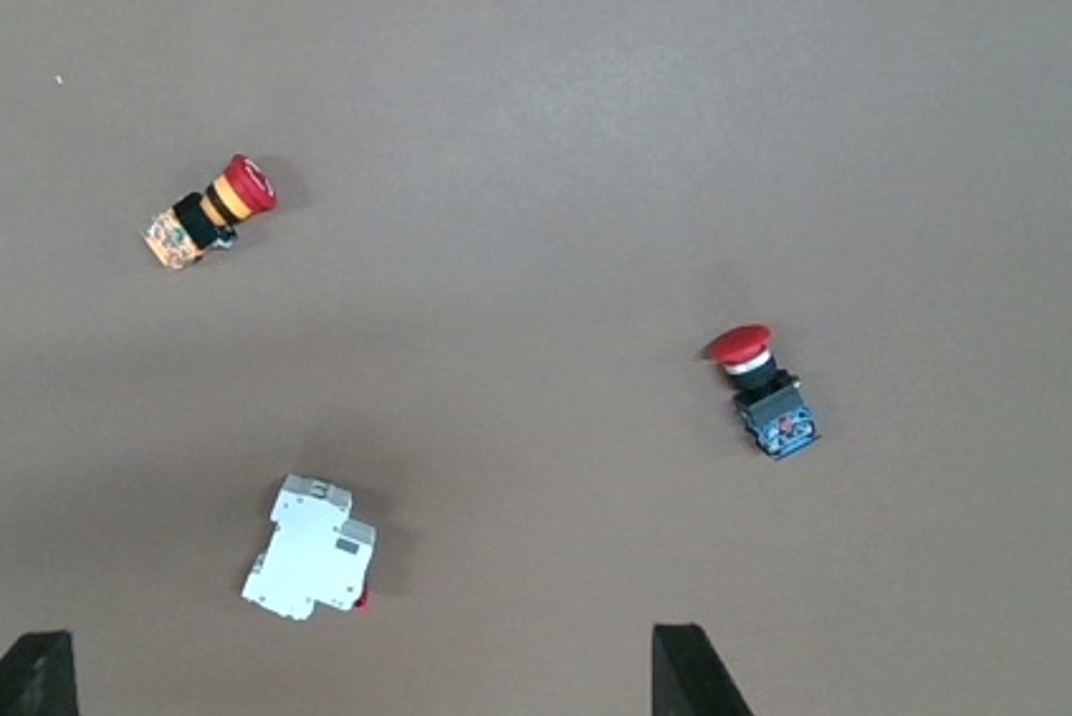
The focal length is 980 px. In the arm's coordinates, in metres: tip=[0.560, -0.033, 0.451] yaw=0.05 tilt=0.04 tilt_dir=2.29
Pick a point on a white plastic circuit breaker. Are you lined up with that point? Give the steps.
White plastic circuit breaker: at (317, 552)
Going straight down, the gripper lands at: (424, 326)
Gap right in the picture ≈ -0.067 m
Gap up in the picture ≈ -0.135 m
Picture right, in the arm's axes = (cos(yaw), sin(yaw)) = (cos(0.05), sin(0.05)) = (0.999, 0.050)
Picture up, in the arm's axes = (-sin(yaw), cos(yaw)) = (-0.050, 0.999)
Move = gap right · picture right + gap up · picture up = -0.067 · (0.999, 0.050) + (-0.135) · (-0.050, 0.999) = (-0.060, -0.138) m
Goal = tip + move = (0.560, -0.033) + (-0.060, -0.138) = (0.500, -0.171) m
Distance to move = √((-0.060)² + (-0.138)²) = 0.150 m
Lined up (within 0.02 m)? 0.150 ≥ 0.02, so no
